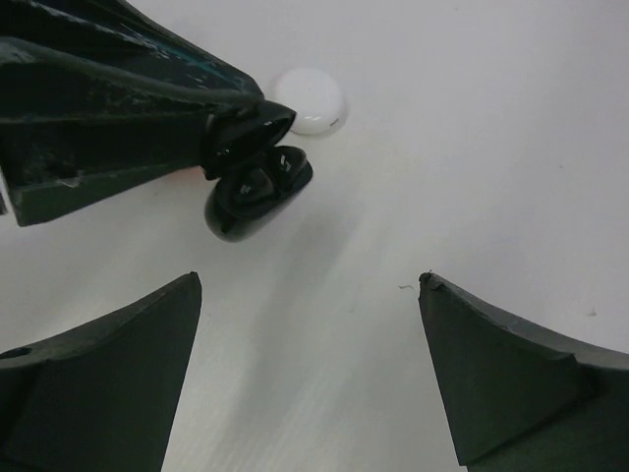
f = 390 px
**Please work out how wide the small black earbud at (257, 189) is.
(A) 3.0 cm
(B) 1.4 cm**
B

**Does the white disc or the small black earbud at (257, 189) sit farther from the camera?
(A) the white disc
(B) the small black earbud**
A

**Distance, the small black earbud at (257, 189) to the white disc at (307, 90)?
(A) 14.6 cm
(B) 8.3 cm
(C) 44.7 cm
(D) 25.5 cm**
A

